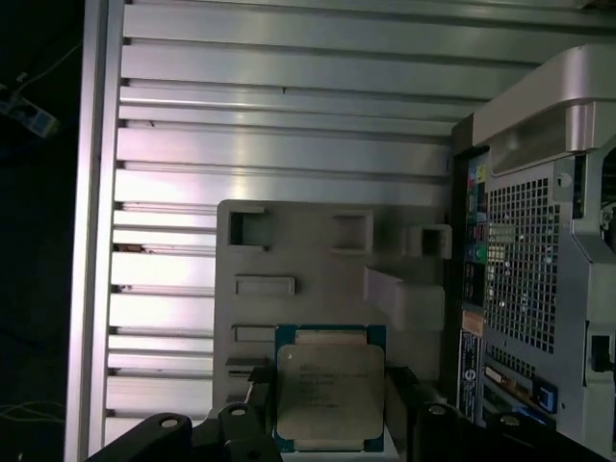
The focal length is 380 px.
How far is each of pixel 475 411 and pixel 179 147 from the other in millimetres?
376

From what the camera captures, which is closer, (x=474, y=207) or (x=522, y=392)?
(x=522, y=392)

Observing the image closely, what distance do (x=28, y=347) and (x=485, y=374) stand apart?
4.316 ft

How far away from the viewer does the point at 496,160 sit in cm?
31.1

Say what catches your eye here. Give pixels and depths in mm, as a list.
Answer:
- cpu (329, 390): 145 mm
- grey tray (318, 250): 361 mm
- tabletop (242, 144): 365 mm

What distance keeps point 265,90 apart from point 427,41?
6.58 inches

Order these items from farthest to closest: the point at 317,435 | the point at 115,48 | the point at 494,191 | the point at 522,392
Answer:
the point at 115,48 → the point at 494,191 → the point at 522,392 → the point at 317,435

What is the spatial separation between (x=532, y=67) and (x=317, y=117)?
220mm

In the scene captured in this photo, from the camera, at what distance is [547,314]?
0.236m

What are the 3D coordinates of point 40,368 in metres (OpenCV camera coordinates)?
(-0.816, 0.405, 1.150)

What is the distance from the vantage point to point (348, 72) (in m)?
0.369

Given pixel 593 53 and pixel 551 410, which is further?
pixel 551 410

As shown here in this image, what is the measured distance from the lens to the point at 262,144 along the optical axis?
1.200 ft

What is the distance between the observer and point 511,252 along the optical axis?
0.281m

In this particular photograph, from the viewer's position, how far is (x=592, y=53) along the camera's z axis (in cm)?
20.4

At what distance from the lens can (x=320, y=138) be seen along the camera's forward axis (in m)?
0.368

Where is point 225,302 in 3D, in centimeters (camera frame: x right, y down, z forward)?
(-7.7, 6.3, 35.7)

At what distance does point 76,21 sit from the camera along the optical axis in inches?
45.69
